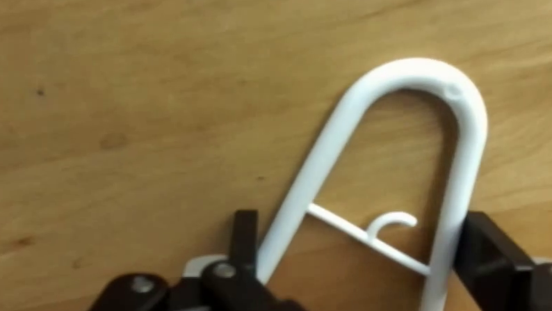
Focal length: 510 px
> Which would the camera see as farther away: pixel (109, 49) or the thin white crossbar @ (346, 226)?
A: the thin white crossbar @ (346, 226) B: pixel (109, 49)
A
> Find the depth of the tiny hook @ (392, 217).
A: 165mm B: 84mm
A
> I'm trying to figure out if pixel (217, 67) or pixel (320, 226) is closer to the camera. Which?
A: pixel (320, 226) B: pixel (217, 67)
B
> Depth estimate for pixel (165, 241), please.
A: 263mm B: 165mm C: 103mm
B
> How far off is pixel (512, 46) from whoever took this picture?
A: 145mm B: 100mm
A
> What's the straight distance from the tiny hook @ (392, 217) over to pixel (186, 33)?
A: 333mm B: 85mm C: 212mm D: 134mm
B
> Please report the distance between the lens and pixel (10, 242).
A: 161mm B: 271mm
A
